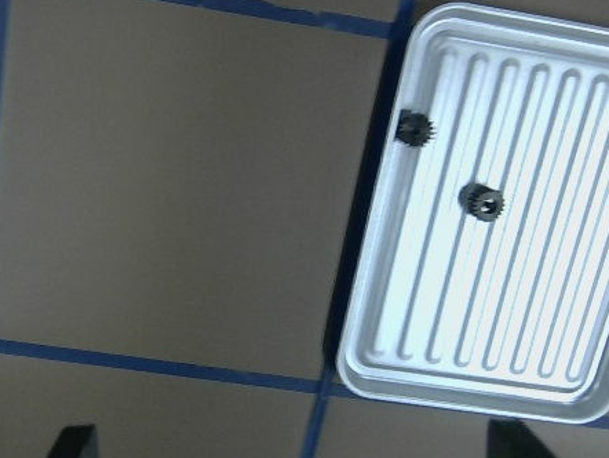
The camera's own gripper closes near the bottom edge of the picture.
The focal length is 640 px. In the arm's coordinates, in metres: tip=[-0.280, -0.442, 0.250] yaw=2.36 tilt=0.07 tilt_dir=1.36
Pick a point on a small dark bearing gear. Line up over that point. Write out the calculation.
Small dark bearing gear: pixel (414, 126)
Where the gripper would land: (246, 228)
Error right in the image ≈ 0.103 m
Error up in the image ≈ 0.065 m
Image right, in the arm's axes = (cos(yaw), sin(yaw)) = (cos(2.36), sin(2.36)) = (-0.710, 0.704)
Image up, in the arm's axes = (-sin(yaw), cos(yaw)) = (-0.704, -0.710)
Move = error right * image right + error up * image up = 0.103 * (-0.710, 0.704) + 0.065 * (-0.704, -0.710) = (-0.119, 0.026) m
New position = tip + move = (-0.280, -0.442) + (-0.119, 0.026) = (-0.399, -0.416) m
Distance to move = sqrt((-0.119)^2 + 0.026^2) = 0.122 m
Lined up before the move (within 0.02 m)? 0.122 >= 0.02, so no
